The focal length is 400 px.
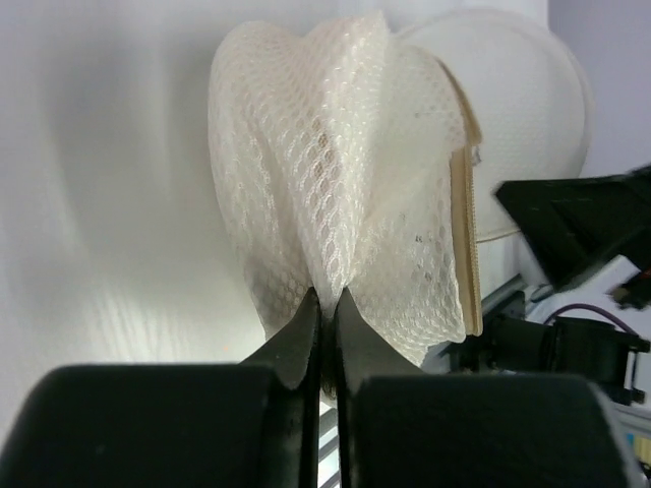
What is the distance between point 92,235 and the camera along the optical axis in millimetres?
175

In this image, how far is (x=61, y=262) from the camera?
0.549 feet

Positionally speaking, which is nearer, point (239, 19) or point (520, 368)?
point (239, 19)

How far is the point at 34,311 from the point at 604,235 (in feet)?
0.86

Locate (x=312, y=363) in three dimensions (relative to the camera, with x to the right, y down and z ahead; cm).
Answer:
(-0.4, 2.4, 8.1)

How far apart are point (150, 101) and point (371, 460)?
0.657 feet

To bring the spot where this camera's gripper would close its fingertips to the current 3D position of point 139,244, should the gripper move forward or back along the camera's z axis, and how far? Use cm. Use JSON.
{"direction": "forward", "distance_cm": 4.1}

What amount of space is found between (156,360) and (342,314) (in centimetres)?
13.1

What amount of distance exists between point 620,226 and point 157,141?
0.23m

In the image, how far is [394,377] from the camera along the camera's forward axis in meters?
0.04

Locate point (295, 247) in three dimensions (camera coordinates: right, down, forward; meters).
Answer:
(-0.013, 0.001, 0.141)

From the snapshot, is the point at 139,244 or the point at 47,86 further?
the point at 139,244

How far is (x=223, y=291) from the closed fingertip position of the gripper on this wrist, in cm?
9.6

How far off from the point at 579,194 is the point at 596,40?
53.8 cm

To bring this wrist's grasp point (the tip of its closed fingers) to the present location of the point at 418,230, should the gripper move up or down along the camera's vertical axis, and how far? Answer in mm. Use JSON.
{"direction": "up", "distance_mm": 24}

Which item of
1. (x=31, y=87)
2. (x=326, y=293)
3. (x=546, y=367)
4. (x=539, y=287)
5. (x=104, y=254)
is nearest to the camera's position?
(x=326, y=293)

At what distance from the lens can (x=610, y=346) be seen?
1.246ft

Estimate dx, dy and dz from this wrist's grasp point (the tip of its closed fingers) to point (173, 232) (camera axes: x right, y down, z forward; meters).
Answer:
(-0.078, -0.025, 0.052)

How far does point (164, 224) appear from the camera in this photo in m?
0.20

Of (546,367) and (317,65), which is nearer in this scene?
(317,65)

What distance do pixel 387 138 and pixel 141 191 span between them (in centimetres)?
11.8

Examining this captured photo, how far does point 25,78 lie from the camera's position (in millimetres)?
154

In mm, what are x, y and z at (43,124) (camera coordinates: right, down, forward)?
(-117, -49, 159)

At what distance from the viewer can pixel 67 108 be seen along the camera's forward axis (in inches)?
6.48

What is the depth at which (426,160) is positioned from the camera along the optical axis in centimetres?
14.7

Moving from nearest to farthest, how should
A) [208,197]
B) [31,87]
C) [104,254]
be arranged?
[31,87] < [104,254] < [208,197]

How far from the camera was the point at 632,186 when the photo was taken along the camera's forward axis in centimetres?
18.8
